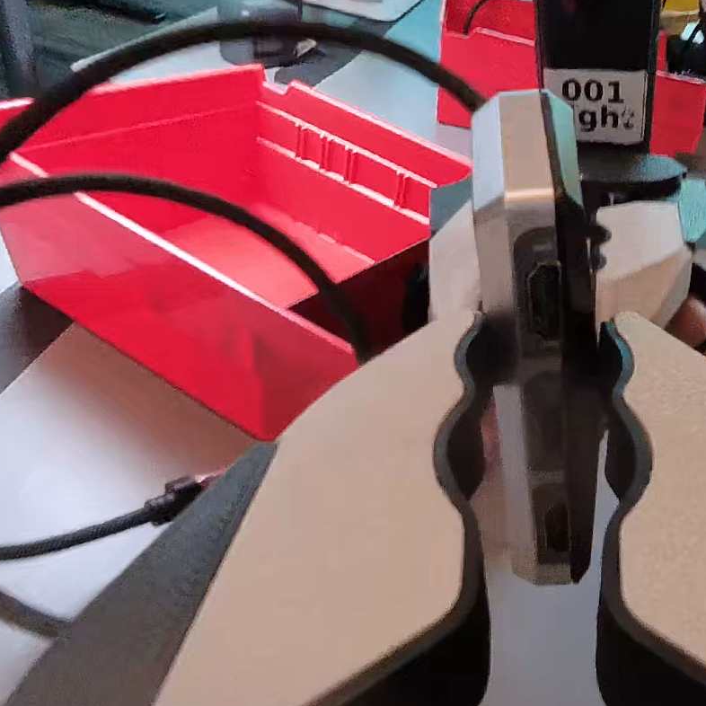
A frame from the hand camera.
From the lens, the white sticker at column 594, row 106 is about 266 mm away.
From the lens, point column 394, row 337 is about 467 mm away.
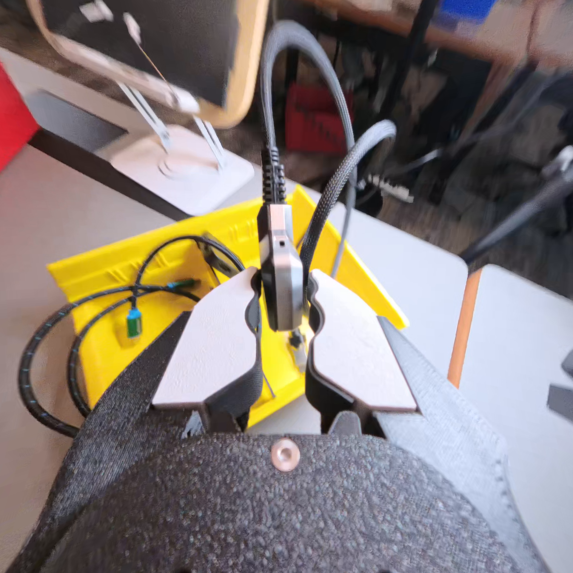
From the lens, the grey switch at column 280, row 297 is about 110 mm away.
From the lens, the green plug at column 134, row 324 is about 278 mm away.
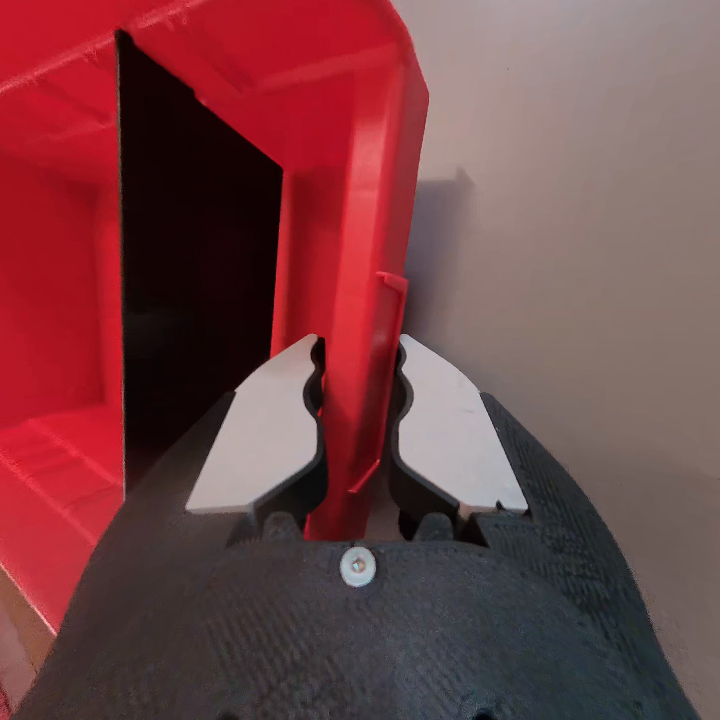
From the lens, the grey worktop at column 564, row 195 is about 111 mm away.
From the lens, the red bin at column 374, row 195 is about 88 mm away.
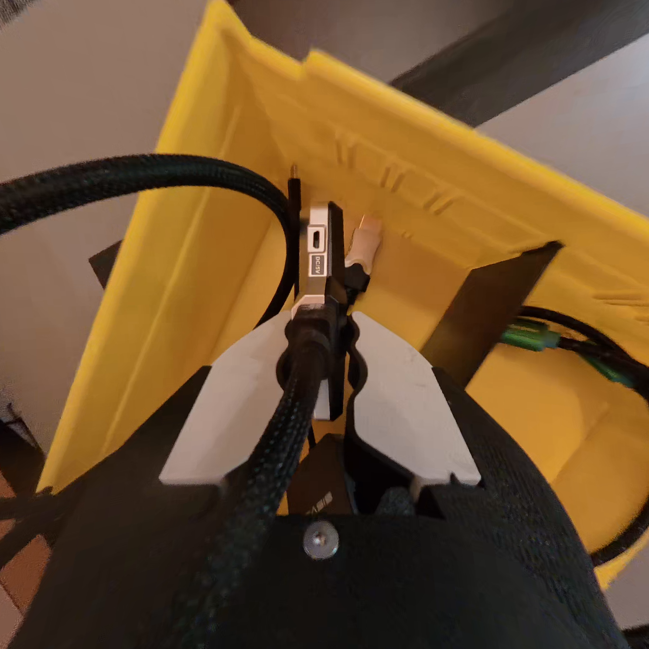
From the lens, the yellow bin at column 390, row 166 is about 127 mm away.
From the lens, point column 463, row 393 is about 84 mm away.
